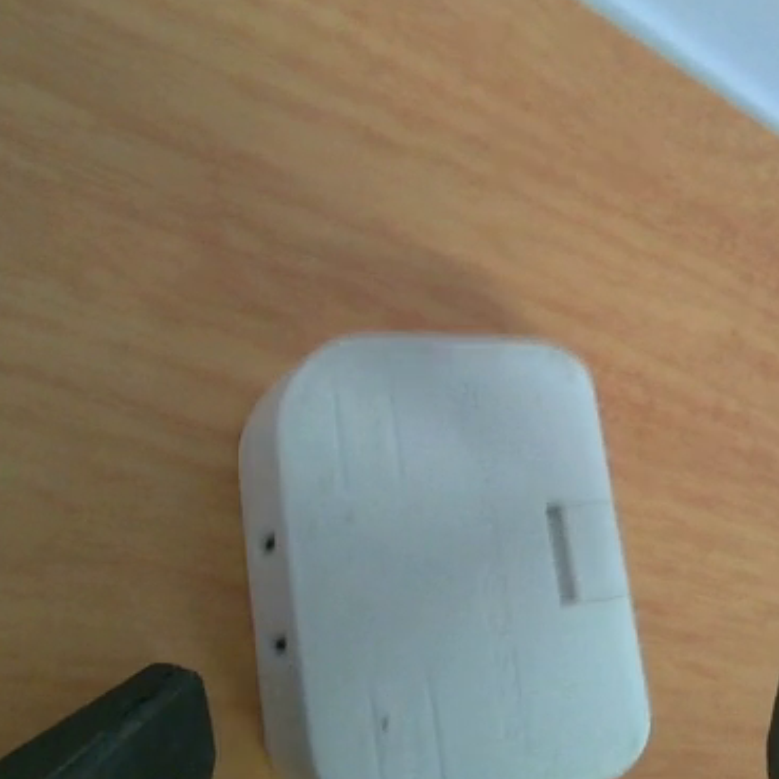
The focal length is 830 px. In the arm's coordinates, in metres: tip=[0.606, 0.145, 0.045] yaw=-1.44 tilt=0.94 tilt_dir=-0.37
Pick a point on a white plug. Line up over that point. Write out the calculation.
White plug: pixel (452, 680)
Going straight down, the gripper lands at: (443, 712)
Offset right in the picture ≈ 0.002 m
Offset up in the picture ≈ 0.004 m
Picture right, in the arm's axes = (cos(yaw), sin(yaw)) = (cos(-1.44), sin(-1.44)) = (0.130, -0.991)
Picture up, in the arm's axes = (-sin(yaw), cos(yaw)) = (0.991, 0.130)
Move = offset right · picture right + offset up · picture up = 0.002 · (0.130, -0.991) + 0.004 · (0.991, 0.130) = (0.004, -0.001) m
Goal = tip + move = (0.606, 0.145) + (0.004, -0.001) = (0.610, 0.144) m
Length of the move = √(0.004² + (-0.001)²) = 0.004 m
Lined up before moving (within 0.02 m)? 0.004 < 0.02, so yes
